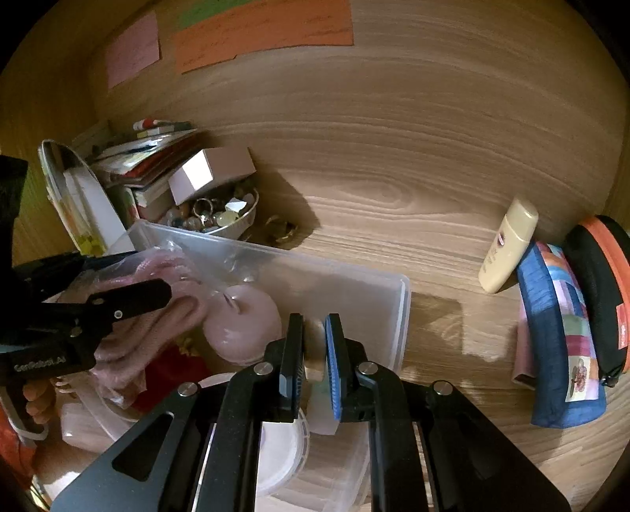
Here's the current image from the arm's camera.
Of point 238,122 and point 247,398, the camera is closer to point 247,398.
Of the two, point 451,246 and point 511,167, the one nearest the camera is point 511,167.
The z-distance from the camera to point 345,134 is 20 centimeters.
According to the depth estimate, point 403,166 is 20 centimeters from the camera.
